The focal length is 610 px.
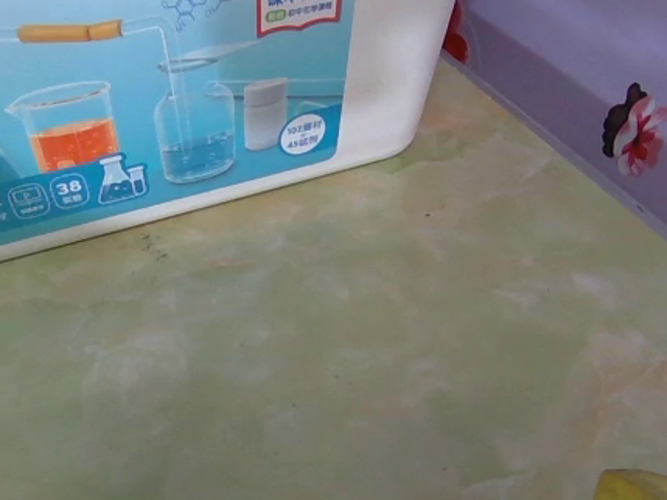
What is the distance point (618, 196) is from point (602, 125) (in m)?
0.10

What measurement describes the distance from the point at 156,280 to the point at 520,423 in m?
0.13

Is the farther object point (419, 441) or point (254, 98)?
point (254, 98)

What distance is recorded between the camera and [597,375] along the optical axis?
200 mm

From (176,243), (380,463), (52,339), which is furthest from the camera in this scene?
(176,243)

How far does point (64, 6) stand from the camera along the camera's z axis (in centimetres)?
15.8

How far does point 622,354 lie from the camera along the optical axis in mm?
206

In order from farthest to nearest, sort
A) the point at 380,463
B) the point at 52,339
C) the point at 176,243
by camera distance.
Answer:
1. the point at 176,243
2. the point at 52,339
3. the point at 380,463

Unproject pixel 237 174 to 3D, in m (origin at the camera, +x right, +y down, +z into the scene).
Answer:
(-0.037, -0.029, 0.231)

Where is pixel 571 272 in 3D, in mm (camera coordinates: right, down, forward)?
(88, 9, 232)

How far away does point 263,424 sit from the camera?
7.03 inches

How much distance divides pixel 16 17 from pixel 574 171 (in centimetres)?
22.7

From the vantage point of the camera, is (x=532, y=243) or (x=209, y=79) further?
(x=532, y=243)

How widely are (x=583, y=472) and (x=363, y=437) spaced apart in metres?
0.06

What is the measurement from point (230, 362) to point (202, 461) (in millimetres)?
35

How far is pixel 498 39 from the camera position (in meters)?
0.41

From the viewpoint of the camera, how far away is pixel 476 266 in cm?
23.1

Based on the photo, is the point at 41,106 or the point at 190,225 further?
the point at 190,225

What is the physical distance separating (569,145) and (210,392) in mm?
282

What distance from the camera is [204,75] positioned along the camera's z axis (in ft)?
0.63

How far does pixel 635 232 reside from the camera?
0.820ft

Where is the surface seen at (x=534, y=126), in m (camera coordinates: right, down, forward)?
(0.127, -0.078, 0.400)

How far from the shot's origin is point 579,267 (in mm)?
234
